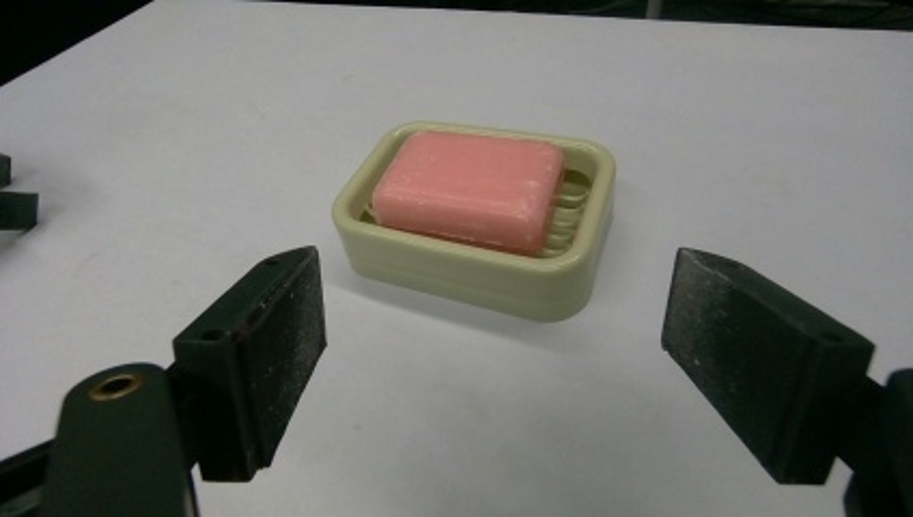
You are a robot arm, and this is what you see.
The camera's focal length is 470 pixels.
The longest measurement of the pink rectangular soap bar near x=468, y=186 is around seven centimetres.
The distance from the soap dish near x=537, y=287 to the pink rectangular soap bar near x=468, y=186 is five centimetres.
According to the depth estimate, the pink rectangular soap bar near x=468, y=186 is twenty centimetres from the camera.
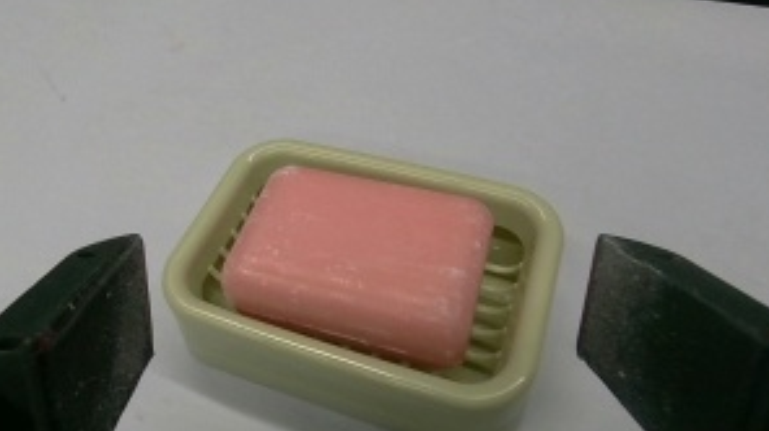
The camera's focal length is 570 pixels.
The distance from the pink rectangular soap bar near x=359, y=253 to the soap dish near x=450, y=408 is five centimetres.
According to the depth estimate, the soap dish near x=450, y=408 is sixteen centimetres from the camera.
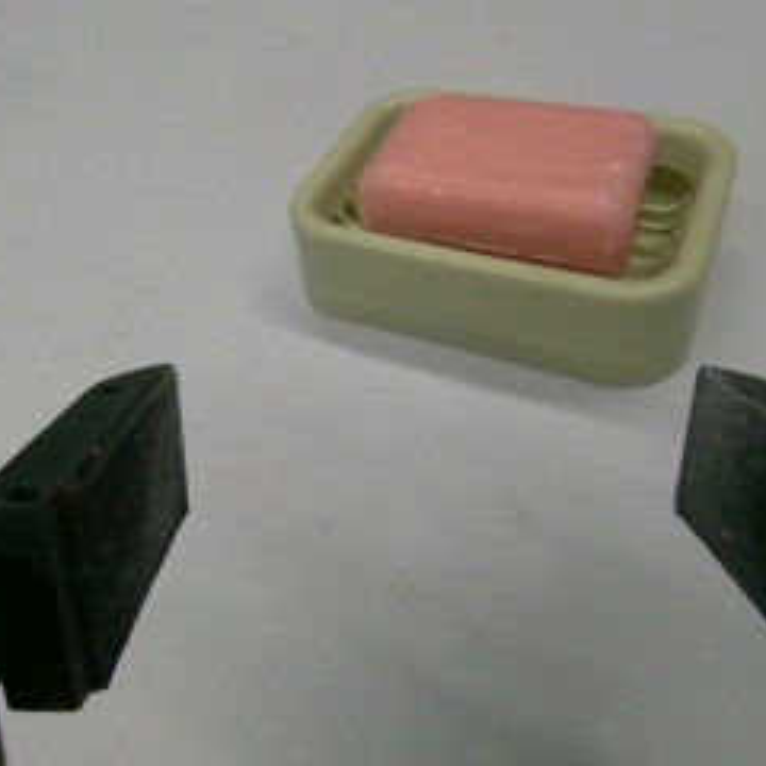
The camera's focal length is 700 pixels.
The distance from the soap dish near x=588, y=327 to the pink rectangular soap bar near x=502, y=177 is five centimetres.
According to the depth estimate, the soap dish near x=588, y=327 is eighteen centimetres from the camera.
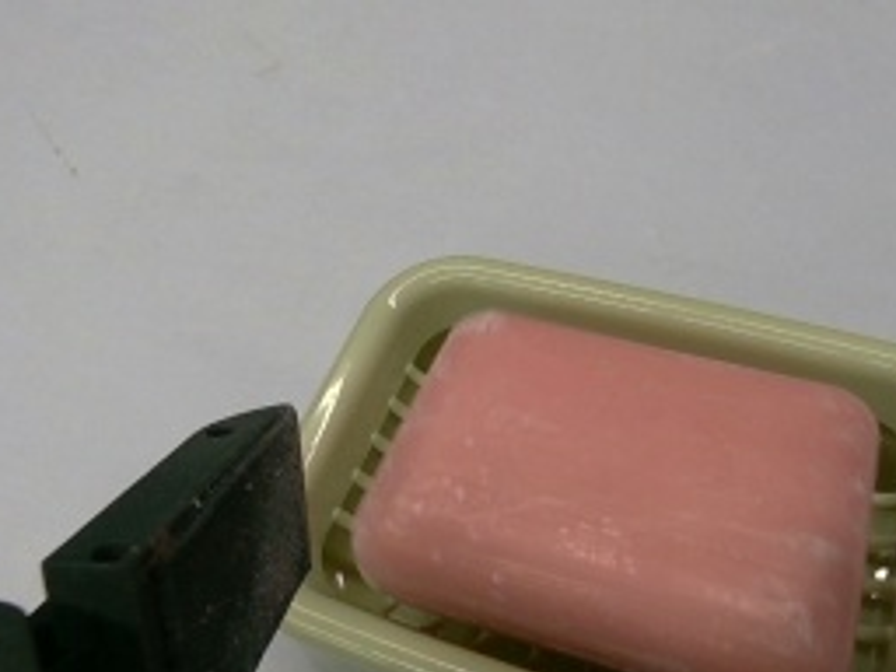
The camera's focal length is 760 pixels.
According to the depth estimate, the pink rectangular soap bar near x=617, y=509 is twelve centimetres from the camera.
